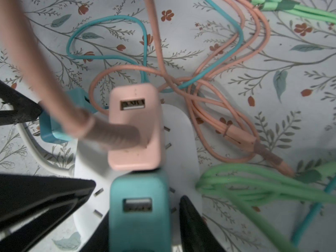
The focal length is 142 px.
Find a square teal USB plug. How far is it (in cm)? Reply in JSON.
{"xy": [138, 200], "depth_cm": 6.0}
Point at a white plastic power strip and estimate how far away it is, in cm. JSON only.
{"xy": [180, 135], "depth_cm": 11.0}
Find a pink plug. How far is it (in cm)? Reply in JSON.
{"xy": [135, 152], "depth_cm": 6.4}
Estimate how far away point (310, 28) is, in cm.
14.9
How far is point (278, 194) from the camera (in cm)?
11.5
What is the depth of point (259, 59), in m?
0.15
